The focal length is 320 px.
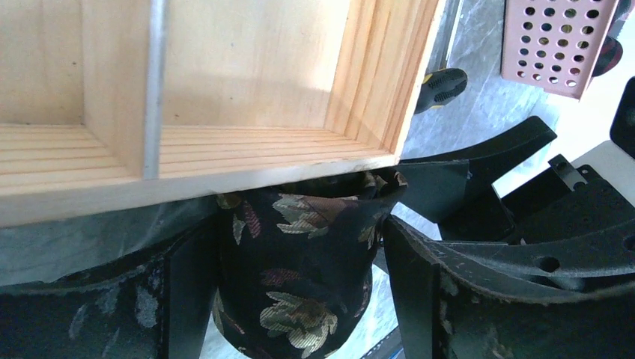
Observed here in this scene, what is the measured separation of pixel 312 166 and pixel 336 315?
6.0 centimetres

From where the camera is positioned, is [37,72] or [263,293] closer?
[37,72]

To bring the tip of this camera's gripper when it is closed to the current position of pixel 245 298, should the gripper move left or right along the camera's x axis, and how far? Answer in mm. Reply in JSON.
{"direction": "left", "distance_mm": 20}

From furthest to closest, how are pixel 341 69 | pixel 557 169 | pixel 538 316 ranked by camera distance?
pixel 557 169 > pixel 341 69 > pixel 538 316

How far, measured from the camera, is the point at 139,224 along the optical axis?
0.406ft

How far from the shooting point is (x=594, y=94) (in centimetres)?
62.9

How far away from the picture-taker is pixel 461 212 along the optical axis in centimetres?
23.8

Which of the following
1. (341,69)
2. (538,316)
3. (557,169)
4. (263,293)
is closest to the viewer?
(538,316)

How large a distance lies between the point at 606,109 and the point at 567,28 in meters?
0.472

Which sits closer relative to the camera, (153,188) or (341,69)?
(153,188)

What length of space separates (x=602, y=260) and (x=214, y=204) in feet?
0.562

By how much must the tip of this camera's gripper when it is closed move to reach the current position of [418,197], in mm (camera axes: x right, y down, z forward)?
(79, -6, 84)

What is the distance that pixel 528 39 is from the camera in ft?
1.035

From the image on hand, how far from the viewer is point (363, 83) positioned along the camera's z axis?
0.512ft

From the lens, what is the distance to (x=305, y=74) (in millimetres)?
152

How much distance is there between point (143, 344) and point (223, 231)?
0.159 ft

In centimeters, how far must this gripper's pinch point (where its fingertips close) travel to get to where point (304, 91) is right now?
6.1

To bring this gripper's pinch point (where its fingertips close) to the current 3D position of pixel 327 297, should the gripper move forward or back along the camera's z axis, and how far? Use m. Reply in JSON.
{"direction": "back", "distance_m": 0.029}

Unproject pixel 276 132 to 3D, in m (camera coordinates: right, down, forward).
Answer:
(-0.018, -0.021, 0.142)

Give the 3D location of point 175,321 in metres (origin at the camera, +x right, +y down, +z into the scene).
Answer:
(-0.042, 0.042, 0.096)

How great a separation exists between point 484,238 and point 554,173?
61mm

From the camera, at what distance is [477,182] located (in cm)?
22.4

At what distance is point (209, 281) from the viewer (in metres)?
0.125

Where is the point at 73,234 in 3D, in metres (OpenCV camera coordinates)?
(-0.082, 0.018, 0.108)

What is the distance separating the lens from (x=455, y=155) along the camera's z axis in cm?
21.9

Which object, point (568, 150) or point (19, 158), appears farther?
point (568, 150)

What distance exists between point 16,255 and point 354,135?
136mm
